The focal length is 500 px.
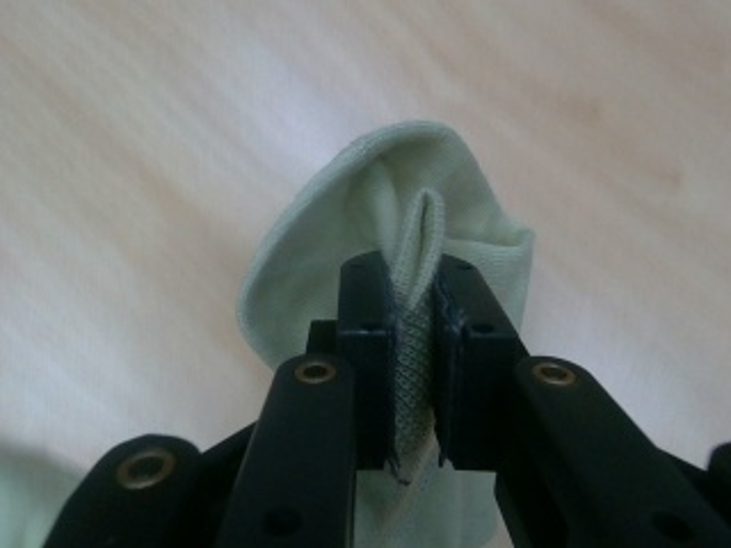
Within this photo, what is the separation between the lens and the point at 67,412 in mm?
152

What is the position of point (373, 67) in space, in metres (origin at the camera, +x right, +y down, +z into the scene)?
(0.003, -0.082, 0.197)

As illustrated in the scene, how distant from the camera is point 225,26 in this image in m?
0.195

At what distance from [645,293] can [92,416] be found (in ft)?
0.636

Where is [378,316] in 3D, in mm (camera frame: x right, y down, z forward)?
(2, 7, 80)

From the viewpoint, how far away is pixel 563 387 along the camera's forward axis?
0.070 metres

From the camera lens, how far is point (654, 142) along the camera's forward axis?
0.201m

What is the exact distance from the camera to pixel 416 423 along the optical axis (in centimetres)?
9.0

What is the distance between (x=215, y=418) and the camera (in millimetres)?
156

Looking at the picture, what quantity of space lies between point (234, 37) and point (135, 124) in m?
0.052

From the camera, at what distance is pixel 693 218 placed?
0.194 meters

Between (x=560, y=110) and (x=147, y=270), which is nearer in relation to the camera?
(x=147, y=270)

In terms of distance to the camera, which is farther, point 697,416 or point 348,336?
point 697,416

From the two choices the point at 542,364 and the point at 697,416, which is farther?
the point at 697,416

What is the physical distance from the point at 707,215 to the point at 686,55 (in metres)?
0.074

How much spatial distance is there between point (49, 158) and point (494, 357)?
17.2cm

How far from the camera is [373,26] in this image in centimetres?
20.2
